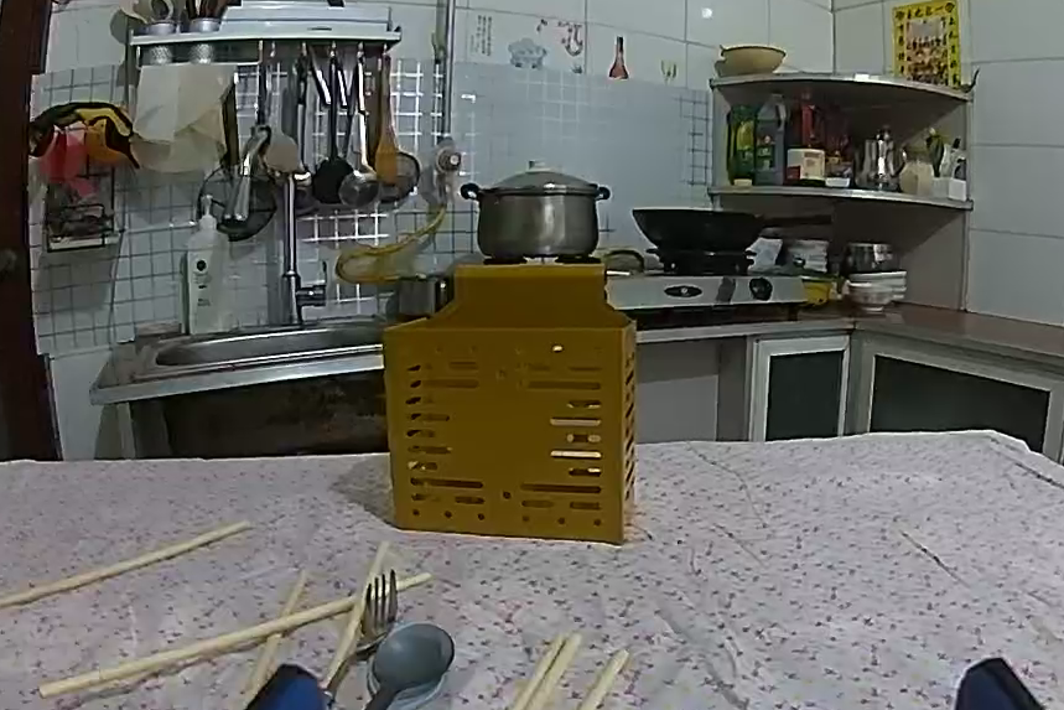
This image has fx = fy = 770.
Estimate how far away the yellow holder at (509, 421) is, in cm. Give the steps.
Real size: about 15.6 cm
Opposite edges: (385, 403), (634, 403)
Apparent size = 634 - 385 = 249 px
Depth = focal length * real size / apparent size = 770 * 15.6 / 249 = 48.2 cm
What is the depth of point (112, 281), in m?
1.291
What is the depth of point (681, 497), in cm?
53.7
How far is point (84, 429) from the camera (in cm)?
132.1
